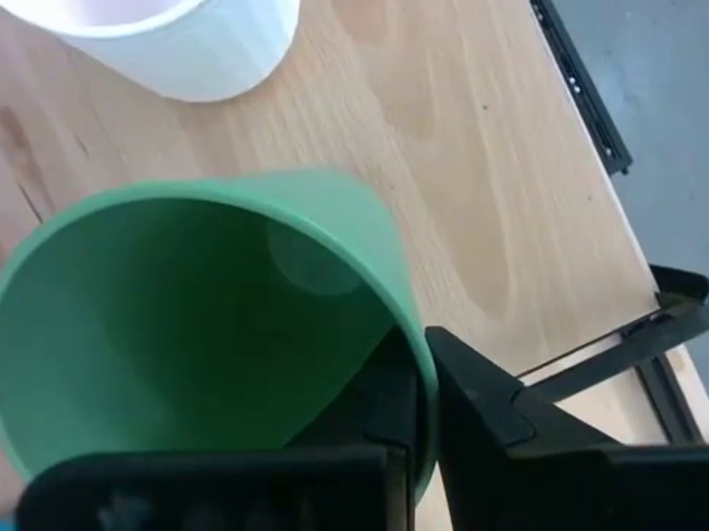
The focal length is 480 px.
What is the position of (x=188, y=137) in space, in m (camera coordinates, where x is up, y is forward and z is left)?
(0.057, 0.219, 0.074)

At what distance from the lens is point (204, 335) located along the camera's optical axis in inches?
5.77

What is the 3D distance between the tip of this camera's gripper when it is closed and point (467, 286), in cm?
10.2

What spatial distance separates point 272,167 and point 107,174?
0.212 metres

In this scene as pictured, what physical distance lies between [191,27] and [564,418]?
13.5 cm

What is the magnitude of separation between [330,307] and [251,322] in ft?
0.097

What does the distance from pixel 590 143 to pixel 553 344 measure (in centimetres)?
8.8

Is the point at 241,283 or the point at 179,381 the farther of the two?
the point at 241,283

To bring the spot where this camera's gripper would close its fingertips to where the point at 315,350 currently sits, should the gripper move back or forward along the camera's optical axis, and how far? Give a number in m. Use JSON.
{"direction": "forward", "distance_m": 0.053}

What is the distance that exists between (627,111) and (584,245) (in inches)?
44.67

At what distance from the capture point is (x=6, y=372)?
8.8 centimetres

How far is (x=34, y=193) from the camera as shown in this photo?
0.369m

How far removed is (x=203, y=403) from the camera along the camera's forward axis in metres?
0.132

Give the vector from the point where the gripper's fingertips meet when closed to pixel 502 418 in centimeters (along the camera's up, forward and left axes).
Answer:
(-0.3, -4.3, -0.3)

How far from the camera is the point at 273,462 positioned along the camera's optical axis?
0.035m

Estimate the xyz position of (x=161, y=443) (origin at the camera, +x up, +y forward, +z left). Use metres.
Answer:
(-0.042, 0.115, 0.045)

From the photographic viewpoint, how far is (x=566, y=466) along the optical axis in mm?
46

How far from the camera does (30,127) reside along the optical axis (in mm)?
366

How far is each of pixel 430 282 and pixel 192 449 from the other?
4.68 inches

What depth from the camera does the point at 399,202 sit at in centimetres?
20.5

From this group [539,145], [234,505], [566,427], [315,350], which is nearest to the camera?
[234,505]

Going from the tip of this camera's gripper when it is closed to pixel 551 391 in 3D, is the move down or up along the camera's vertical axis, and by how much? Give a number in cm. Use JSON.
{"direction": "down", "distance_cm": 3.1}

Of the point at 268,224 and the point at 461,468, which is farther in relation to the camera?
the point at 268,224

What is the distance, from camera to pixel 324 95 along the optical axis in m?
0.213

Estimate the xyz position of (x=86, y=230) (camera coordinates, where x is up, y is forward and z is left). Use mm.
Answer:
(7, 95, 51)

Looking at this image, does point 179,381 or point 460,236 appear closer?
point 179,381

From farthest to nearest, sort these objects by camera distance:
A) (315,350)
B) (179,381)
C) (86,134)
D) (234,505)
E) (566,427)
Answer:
(86,134), (315,350), (179,381), (566,427), (234,505)
